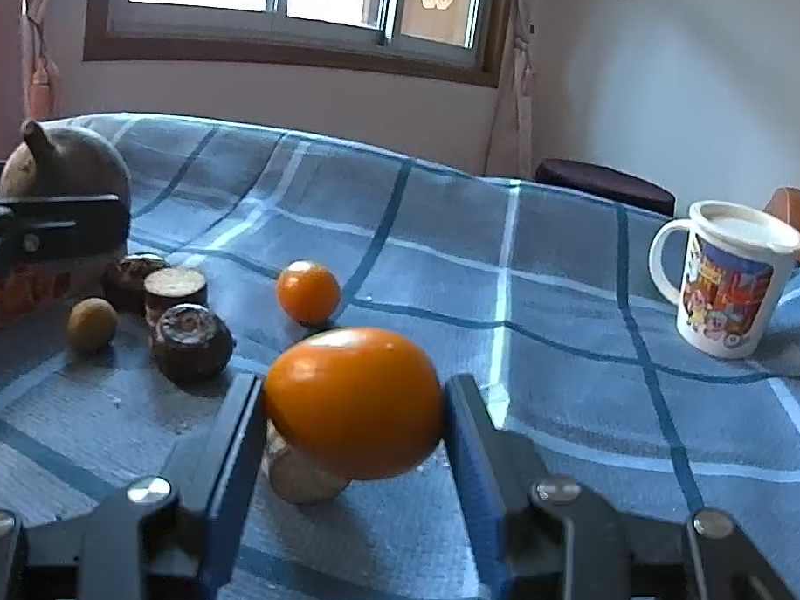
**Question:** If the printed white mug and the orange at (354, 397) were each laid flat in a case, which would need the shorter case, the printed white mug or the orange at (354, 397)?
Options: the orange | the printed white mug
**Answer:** the orange

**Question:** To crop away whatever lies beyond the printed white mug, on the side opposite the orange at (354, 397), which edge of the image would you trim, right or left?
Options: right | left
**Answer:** right

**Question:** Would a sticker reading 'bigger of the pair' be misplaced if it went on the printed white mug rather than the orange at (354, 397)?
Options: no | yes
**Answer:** no

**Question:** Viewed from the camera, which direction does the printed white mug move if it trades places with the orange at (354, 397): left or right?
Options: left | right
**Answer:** left

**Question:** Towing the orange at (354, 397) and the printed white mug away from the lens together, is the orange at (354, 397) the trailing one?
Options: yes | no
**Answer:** yes

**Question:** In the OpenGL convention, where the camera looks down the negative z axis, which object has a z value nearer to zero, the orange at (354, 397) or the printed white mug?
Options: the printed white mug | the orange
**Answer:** the orange

